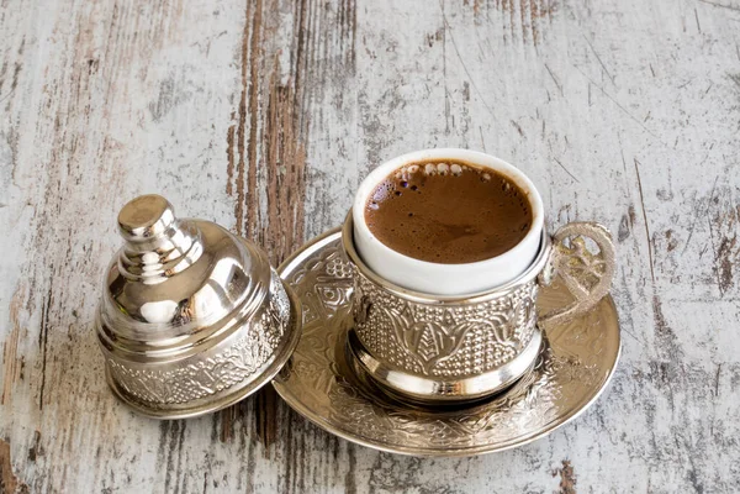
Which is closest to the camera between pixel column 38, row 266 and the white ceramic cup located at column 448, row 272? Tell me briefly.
Looks like the white ceramic cup located at column 448, row 272.
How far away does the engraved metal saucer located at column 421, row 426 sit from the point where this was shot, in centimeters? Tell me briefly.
It's about 49.2 centimetres away.
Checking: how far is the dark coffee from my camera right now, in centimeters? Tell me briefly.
I'd say 49.5 centimetres.
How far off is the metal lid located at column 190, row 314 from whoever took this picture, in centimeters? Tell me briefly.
Maybe 48.3 centimetres.
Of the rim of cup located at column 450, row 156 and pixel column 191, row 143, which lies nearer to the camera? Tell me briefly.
Pretty sure it's the rim of cup located at column 450, row 156.
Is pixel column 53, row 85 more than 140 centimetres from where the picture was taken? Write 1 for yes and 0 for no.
0
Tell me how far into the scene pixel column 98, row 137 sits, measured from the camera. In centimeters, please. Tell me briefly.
Depth: 64.3 centimetres.
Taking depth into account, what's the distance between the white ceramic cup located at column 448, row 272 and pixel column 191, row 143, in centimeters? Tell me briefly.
Best guess: 20.7 centimetres.
